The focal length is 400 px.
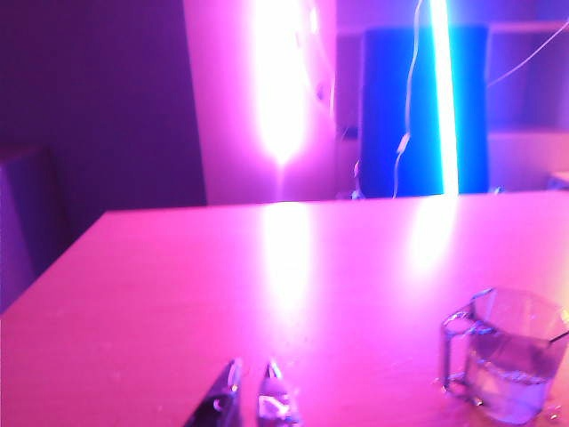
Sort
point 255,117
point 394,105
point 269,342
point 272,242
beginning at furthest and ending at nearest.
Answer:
point 255,117, point 394,105, point 272,242, point 269,342

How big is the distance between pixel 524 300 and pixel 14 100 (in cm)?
218.4

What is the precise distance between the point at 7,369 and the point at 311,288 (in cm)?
39.3

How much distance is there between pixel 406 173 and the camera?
1.457 meters

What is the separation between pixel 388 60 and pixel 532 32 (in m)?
0.743

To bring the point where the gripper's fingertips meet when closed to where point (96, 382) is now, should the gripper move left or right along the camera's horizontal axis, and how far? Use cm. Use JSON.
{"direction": "left", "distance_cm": 20.3}

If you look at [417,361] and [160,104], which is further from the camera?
[160,104]

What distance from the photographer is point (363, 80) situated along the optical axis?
4.578 ft

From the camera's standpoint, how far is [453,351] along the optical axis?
0.459 meters

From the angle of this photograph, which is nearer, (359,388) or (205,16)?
(359,388)

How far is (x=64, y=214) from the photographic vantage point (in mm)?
2055

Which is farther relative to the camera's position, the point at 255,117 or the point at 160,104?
the point at 160,104

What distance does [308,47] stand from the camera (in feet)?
4.881

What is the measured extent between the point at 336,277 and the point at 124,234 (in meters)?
0.463

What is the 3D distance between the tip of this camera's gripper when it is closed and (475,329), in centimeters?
31.5

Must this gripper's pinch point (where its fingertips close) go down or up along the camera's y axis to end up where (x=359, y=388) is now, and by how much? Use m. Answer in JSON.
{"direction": "down", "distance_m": 0.143}

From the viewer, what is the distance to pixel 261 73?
1509 mm

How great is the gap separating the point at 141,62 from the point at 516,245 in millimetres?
1658

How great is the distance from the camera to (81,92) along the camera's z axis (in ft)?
6.047

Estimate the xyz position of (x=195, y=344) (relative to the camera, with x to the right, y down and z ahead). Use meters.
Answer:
(-0.119, 0.160, 0.498)

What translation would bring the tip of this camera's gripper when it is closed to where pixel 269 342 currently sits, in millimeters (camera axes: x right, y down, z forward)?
(-18, 119, 400)

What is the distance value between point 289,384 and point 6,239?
1.658 m

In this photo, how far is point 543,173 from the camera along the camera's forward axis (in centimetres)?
169.9

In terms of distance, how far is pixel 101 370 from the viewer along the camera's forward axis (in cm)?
45.9

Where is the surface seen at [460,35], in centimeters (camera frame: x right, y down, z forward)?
(54.6, -58.0, 131.2)

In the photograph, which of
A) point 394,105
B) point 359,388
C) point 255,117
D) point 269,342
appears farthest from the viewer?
point 255,117

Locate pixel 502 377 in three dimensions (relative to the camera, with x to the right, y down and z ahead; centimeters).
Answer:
(18.5, 14.3, 35.6)
